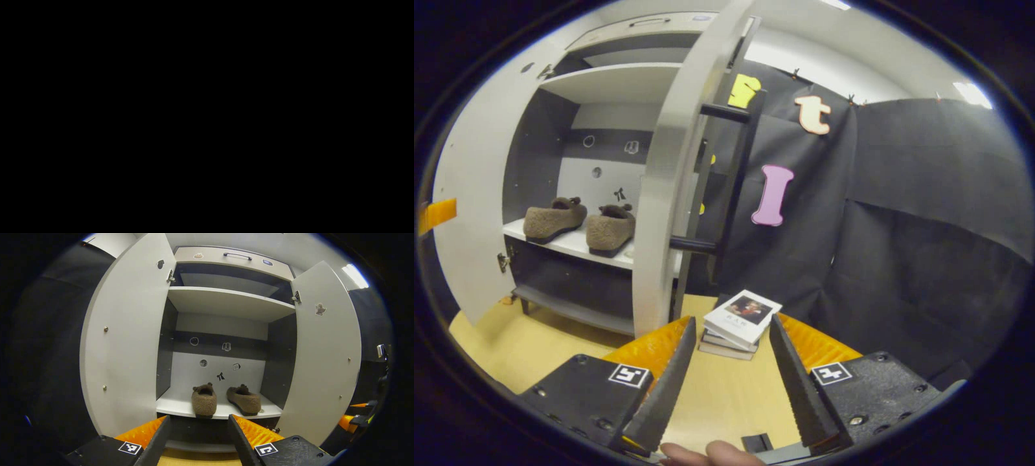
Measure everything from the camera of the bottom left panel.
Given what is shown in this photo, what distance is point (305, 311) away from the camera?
0.354m

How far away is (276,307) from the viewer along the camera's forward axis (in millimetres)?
426

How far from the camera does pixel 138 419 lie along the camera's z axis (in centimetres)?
24.7

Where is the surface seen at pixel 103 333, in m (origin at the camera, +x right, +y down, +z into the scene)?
(-0.150, -0.031, 0.140)

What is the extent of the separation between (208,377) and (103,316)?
58.4 centimetres

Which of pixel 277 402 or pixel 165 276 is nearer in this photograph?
pixel 165 276

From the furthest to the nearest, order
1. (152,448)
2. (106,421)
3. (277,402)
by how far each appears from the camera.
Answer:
(277,402)
(106,421)
(152,448)

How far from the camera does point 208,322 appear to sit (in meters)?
0.665

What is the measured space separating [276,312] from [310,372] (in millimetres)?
313

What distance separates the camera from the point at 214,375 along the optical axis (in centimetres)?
65.4

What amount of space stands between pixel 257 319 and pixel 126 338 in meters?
0.624

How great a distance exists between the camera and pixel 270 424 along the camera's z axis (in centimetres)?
41.7

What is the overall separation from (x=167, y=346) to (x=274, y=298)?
0.603 meters

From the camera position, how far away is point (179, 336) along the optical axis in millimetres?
643

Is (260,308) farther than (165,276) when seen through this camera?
Yes

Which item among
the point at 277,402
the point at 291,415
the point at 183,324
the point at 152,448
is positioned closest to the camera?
the point at 152,448

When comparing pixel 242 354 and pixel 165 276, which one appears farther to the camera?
pixel 242 354

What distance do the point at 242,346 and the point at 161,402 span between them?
51.3 centimetres

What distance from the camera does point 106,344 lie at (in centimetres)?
15.1

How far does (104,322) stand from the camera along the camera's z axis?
139 millimetres

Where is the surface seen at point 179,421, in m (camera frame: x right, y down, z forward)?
(-0.143, 0.422, 0.564)

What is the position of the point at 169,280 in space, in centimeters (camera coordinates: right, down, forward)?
(-12.7, -27.0, 36.7)

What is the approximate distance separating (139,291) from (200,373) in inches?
20.65
